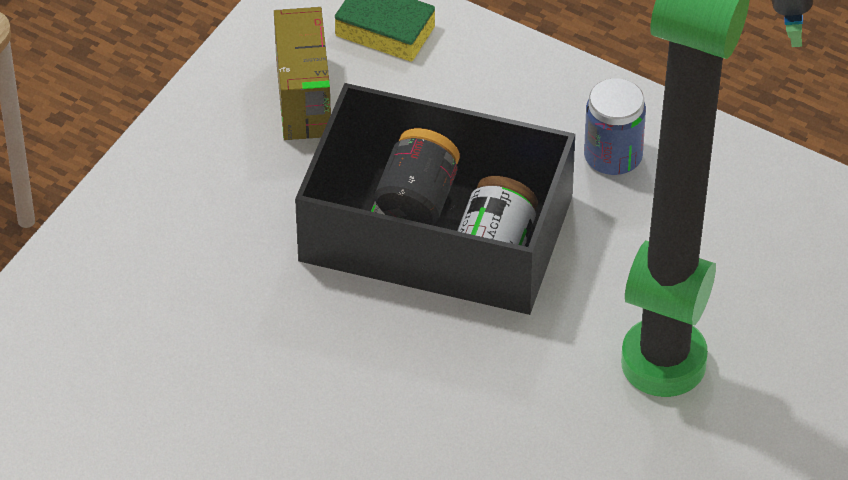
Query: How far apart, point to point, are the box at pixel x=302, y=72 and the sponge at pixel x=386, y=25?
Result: 0.18 m
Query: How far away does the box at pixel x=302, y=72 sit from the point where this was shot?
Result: 4.33 m
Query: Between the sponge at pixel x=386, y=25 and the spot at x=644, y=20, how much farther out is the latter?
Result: 1.36 m
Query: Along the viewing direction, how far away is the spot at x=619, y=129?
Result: 4.27 m
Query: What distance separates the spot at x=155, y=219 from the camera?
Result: 4.30 m
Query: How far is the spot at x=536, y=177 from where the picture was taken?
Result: 4.30 m
